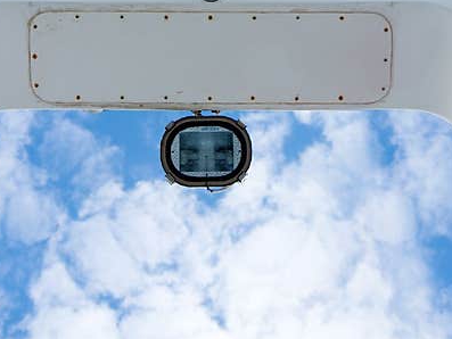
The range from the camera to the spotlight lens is 3.7 meters.
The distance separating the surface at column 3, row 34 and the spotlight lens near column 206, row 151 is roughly 1.0 meters.
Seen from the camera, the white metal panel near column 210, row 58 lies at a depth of 3.6 meters.
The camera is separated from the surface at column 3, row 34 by 3.5 meters.
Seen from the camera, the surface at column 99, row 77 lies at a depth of 3.7 meters.
